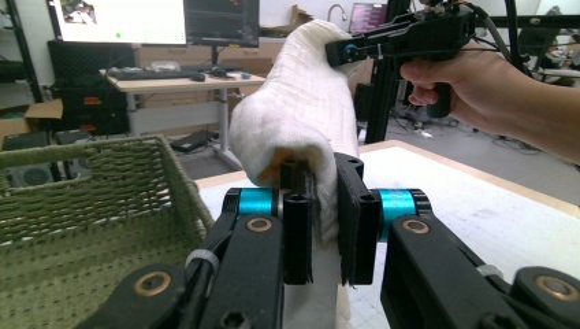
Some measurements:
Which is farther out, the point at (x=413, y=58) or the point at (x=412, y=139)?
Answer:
My answer is the point at (x=412, y=139).
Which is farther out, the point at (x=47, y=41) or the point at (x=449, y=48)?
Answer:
My answer is the point at (x=47, y=41).
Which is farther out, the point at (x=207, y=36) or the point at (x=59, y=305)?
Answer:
My answer is the point at (x=207, y=36).
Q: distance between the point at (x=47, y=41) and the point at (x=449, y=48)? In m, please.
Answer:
Straight line: 3.08 m.
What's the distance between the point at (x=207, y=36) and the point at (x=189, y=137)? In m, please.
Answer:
My estimate is 0.95 m.
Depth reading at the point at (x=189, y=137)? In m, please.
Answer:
That's 2.48 m.
